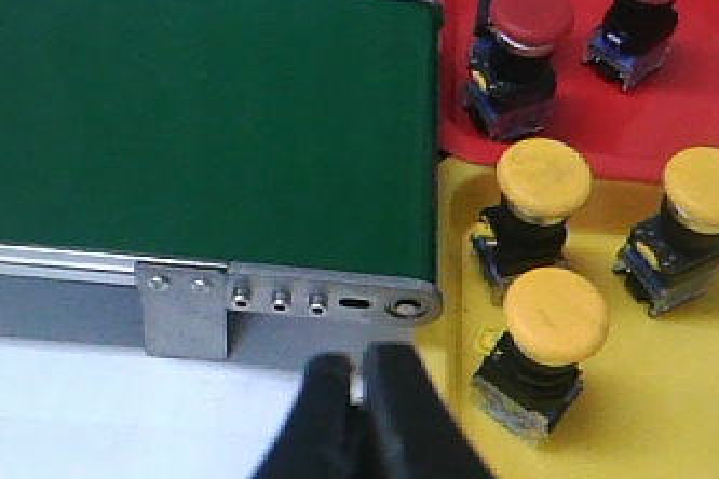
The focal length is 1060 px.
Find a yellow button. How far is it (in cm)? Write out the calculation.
Pixel: (558, 309)
Opposite edges: (506, 317), (607, 317)
Apparent size = 607 - 506 = 101 px
Physical size ≈ 3.6 cm
Depth = focal length × physical size / apparent size = 1060 × 3.6 / 101 = 37.8 cm
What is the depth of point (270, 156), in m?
0.42
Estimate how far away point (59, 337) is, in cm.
44.2
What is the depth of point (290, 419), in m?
0.10
